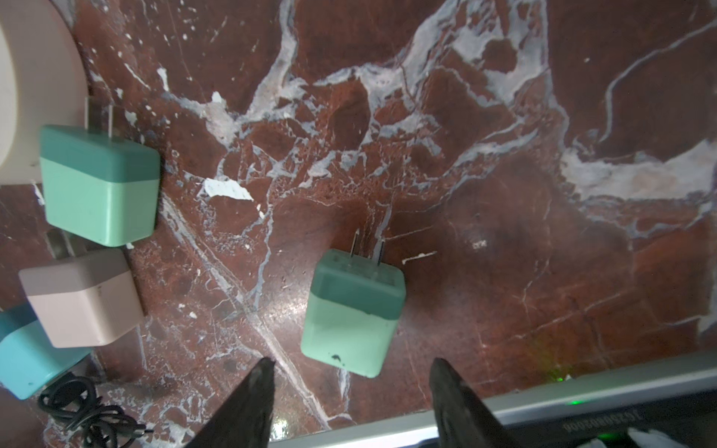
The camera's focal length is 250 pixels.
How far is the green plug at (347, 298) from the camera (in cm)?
10.6
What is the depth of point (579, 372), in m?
0.13
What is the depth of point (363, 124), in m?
0.12
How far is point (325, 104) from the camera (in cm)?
11.9
